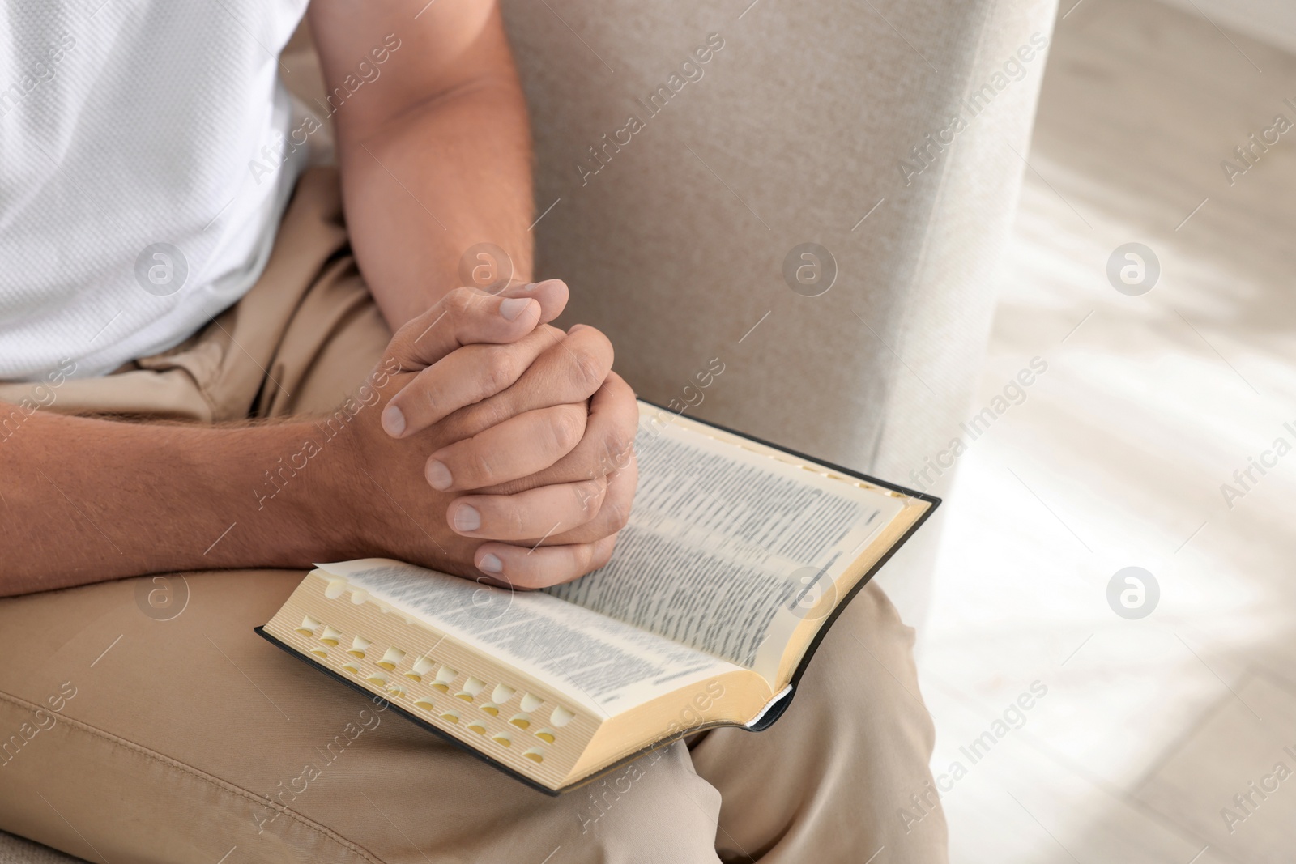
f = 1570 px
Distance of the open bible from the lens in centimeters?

68.2

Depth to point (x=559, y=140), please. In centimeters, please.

93.1

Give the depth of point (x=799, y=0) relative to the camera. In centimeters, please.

80.8

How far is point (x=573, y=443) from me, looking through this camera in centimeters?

68.8

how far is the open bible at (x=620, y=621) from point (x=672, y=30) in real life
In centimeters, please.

34.6

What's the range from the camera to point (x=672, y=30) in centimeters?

85.3

